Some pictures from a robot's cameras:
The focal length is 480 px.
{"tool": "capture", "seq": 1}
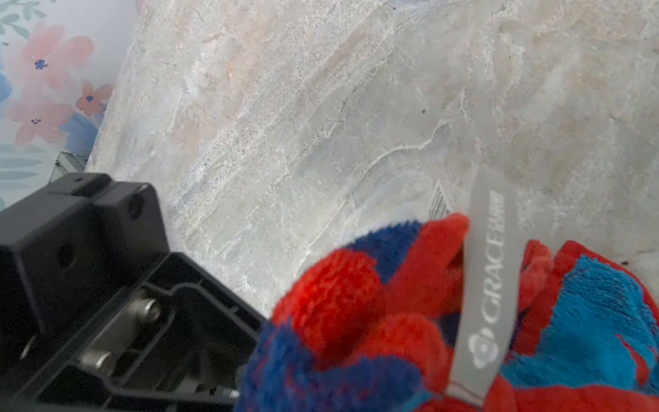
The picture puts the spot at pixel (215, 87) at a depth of 0.457m.
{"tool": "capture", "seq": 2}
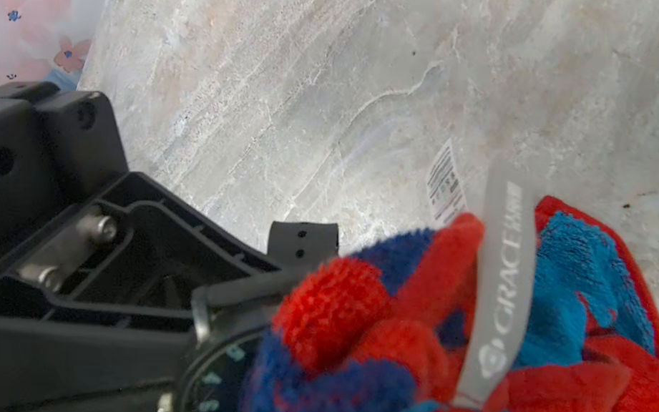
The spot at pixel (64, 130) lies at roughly 0.130m from the camera.
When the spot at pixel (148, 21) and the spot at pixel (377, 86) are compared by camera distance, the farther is the spot at pixel (148, 21).
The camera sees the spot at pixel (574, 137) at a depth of 0.238m.
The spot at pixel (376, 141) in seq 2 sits 0.309m from the camera.
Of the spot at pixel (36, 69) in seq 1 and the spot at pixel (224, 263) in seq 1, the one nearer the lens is the spot at pixel (224, 263) in seq 1.
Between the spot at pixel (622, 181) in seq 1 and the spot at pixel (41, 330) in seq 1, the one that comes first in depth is the spot at pixel (41, 330) in seq 1.
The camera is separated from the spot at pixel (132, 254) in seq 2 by 0.135m.
